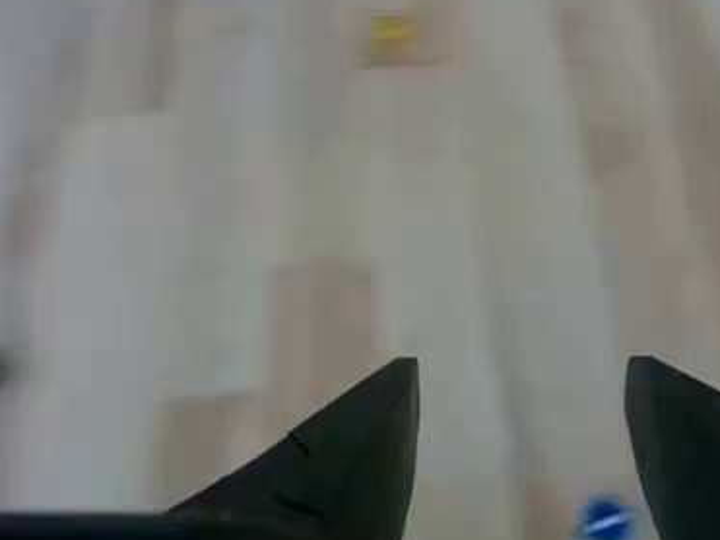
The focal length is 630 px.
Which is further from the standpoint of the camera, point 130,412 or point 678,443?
point 130,412

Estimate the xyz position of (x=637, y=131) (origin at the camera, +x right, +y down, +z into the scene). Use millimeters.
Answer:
(121, -61, 259)

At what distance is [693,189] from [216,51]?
22.4cm

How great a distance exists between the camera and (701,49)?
268mm

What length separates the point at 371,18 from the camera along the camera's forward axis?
0.984 ft

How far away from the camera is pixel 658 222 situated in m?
0.244

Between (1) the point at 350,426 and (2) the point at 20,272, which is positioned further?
(2) the point at 20,272

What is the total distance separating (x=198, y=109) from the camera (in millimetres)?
295

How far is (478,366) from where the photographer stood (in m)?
0.236

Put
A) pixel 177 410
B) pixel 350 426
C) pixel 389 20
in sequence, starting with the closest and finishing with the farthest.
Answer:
pixel 350 426 → pixel 177 410 → pixel 389 20

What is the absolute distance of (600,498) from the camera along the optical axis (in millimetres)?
213

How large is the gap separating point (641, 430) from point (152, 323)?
21.0 centimetres

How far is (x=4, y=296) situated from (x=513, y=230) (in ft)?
0.674

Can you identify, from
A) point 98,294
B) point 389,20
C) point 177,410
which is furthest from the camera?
point 389,20

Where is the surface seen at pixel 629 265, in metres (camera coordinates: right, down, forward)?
(0.109, -0.002, 0.239)

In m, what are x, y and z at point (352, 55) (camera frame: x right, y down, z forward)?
(-0.003, -0.099, 0.294)

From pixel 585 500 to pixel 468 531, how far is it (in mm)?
43

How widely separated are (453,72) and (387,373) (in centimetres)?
21.6

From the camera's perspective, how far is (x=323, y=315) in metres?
0.253

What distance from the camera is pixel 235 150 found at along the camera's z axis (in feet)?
0.935

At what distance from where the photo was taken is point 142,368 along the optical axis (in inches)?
10.12

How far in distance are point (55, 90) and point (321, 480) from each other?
29.5 cm
